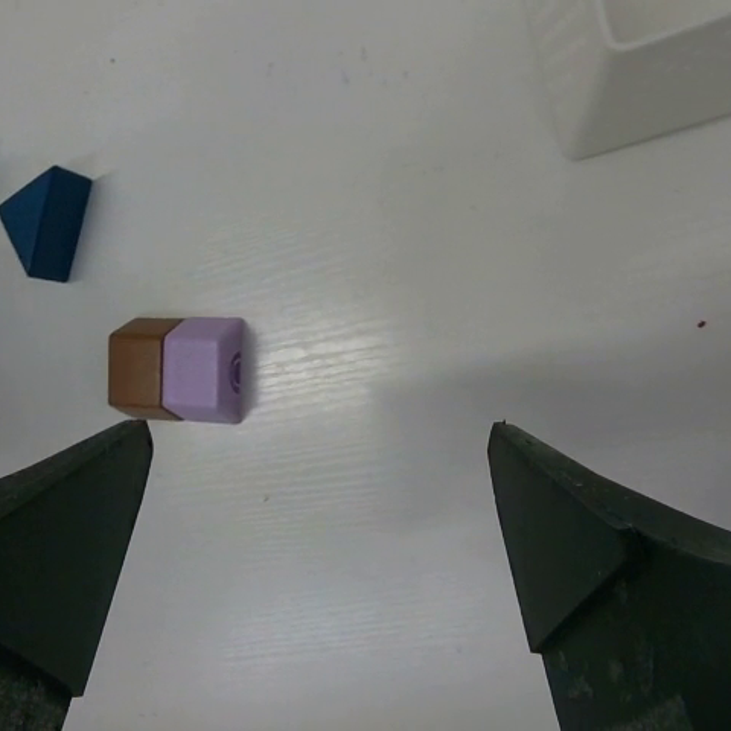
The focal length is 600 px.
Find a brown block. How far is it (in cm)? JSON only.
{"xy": [137, 341], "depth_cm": 28.3}
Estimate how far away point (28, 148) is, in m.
0.325
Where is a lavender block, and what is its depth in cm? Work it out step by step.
Position in the image: (201, 349)
Edges: (201, 420), (203, 318)
Span in pixels = √((203 - 201)² + (420 - 318)²) = 102 px
True span ≈ 4.9 cm
Depth = focal length × true span / span in pixels = 600 × 4.9 / 102 = 28.8 cm
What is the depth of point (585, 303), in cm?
25.6
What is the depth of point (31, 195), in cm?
29.1
